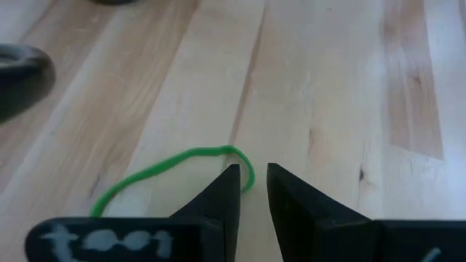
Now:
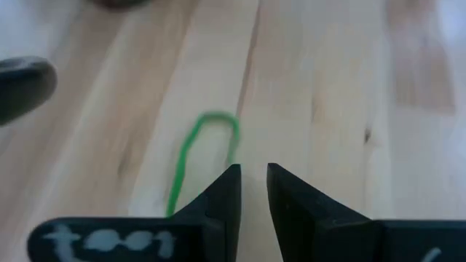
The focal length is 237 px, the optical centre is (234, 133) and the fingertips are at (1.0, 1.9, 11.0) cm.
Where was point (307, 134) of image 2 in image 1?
[303, 168]
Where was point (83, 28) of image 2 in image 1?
[61, 18]
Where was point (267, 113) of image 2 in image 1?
[264, 140]
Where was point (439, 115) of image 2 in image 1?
[429, 161]
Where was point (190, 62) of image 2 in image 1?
[184, 72]
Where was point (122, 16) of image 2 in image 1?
[110, 11]
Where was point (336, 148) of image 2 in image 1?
[331, 186]
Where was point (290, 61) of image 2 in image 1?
[290, 85]
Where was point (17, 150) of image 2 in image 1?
out of view
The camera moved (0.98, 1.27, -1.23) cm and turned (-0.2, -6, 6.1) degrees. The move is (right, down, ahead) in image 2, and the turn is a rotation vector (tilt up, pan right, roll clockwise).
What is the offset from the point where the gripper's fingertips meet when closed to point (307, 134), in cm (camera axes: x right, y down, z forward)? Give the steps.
Same point in image 1: (303, 168)
Lens distortion: small
Without the rotation = (303, 168) rotated by (0.2, 6, -6.1) degrees = (334, 159)
Disparity in x = 334 - 307 = 27 px
Pixels from centre = 334 - 234 = 100 px
Depth = (focal length * move right - pixels from centre * move ahead) / disparity = (237 * 0.98 - 100 * (-1.23)) / 27 = (232.26 - (-123)) / 27 = 355.26 / 27 = 13.2 cm
Right of the camera = (x - centre x) * depth / focal length = (307 - 234) * 13.2 / 237 = 4.1 cm
Down from the camera = (y - centre y) * depth / focal length = (134 - 133) * 13.2 / 237 = 0.1 cm
Offset = (right, down, depth) - fingertips = (4.1, 0.1, 13.2) - (1.0, 1.9, 11.0) = (3.1, -1.8, 2.2) cm
Between the fingers? no
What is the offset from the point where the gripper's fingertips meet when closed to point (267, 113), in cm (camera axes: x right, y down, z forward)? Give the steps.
Same point in image 1: (264, 140)
Lens distortion: small
Without the rotation = (264, 140) rotated by (0.2, 6, -6.1) degrees = (290, 135)
Disparity in x = 290 - 267 = 23 px
Pixels from centre = 290 - 234 = 56 px
Depth = (focal length * move right - pixels from centre * move ahead) / disparity = (237 * 0.98 - 56 * (-1.23)) / 23 = (232.26 - (-68.88)) / 23 = 301.14 / 23 = 13.1 cm
Right of the camera = (x - centre x) * depth / focal length = (267 - 234) * 13.1 / 237 = 1.8 cm
Down from the camera = (y - centre y) * depth / focal length = (113 - 133) * 13.1 / 237 = -1.1 cm
Offset = (right, down, depth) - fingertips = (1.8, -1.1, 13.1) - (1.0, 1.9, 11.0) = (0.8, -3.0, 2.1) cm
Between the fingers? no
